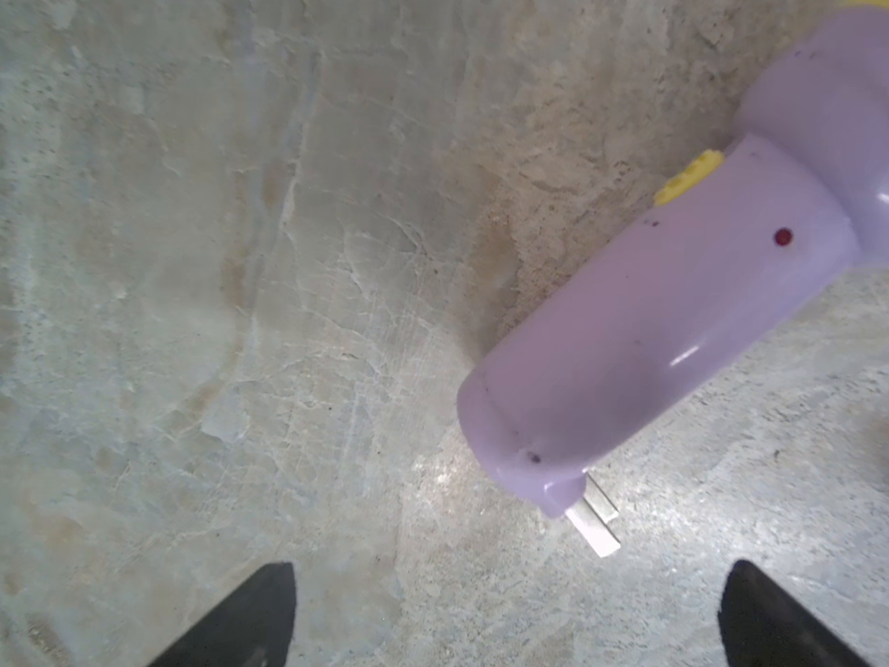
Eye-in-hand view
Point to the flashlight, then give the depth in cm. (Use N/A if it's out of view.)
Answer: x=692, y=321, 10 centimetres
